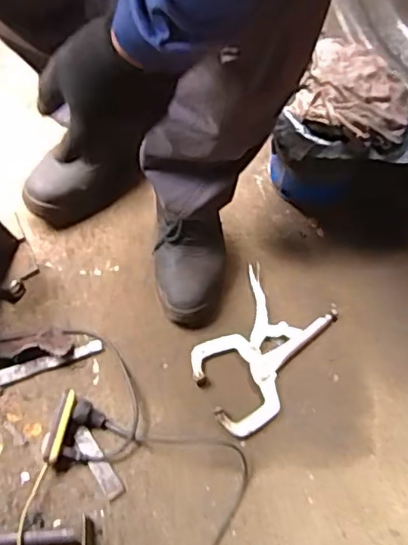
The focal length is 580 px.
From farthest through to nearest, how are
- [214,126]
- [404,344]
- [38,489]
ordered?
1. [404,344]
2. [38,489]
3. [214,126]

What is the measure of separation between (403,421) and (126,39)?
0.72m

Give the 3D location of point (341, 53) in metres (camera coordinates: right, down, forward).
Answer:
(0.201, -0.316, 0.866)

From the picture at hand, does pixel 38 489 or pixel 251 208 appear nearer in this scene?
pixel 38 489

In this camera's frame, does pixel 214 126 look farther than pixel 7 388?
No

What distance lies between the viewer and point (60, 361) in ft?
3.08

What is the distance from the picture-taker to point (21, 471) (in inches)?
34.95

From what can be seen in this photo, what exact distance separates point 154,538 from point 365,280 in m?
0.55

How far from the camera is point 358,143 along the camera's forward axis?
0.84 m

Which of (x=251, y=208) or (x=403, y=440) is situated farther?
(x=251, y=208)

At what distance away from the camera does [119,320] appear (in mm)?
986

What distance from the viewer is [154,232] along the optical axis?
1.03m

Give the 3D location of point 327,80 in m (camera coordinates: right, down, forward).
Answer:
(0.179, -0.274, 0.857)

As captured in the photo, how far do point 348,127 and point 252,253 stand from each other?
0.27 metres

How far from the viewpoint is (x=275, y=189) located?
1.06 meters

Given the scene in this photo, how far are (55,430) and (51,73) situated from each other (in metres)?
0.56

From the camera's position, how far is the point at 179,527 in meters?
0.85

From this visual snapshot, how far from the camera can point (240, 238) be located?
40.29 inches

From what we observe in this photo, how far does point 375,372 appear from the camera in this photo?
928 millimetres

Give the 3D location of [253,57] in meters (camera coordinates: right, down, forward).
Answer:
(0.047, -0.196, 0.550)

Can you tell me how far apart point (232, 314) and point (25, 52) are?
18.98 inches

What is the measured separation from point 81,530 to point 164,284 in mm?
396

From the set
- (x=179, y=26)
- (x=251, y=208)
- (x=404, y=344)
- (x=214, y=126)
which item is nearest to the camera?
(x=179, y=26)
